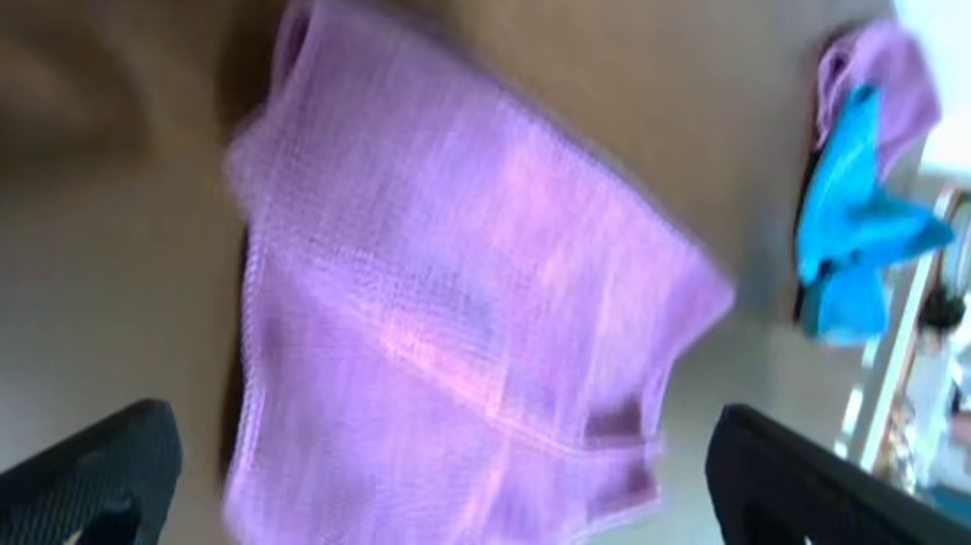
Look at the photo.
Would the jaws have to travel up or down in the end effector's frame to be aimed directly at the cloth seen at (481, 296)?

down

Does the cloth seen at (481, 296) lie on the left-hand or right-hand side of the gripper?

right

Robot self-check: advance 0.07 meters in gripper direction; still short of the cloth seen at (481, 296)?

yes

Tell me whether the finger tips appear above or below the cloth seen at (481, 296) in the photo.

below

